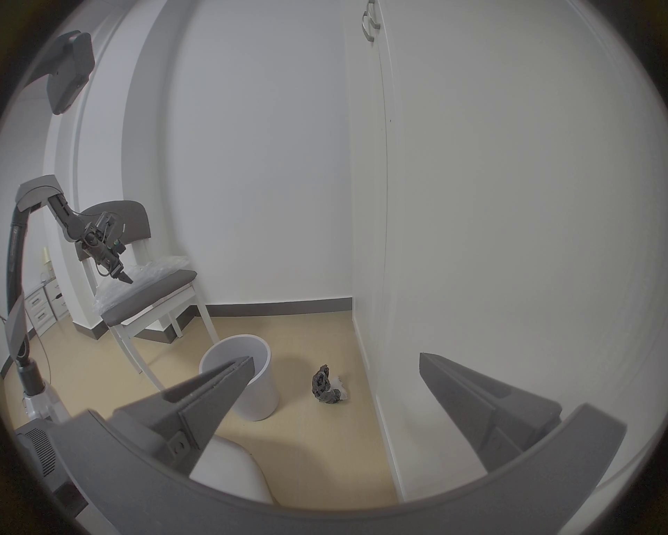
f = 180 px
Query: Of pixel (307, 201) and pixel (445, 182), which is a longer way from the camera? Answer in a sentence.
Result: The more distant is pixel (307, 201).
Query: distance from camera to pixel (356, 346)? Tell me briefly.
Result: 81.8 cm or so.
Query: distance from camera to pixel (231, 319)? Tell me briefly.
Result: Looks like 103.6 cm.
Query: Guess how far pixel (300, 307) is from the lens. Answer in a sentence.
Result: That's 107.0 cm.
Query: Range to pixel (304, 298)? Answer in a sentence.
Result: I'd estimate 105.1 cm.
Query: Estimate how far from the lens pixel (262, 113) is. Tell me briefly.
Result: Approximately 67.2 cm.
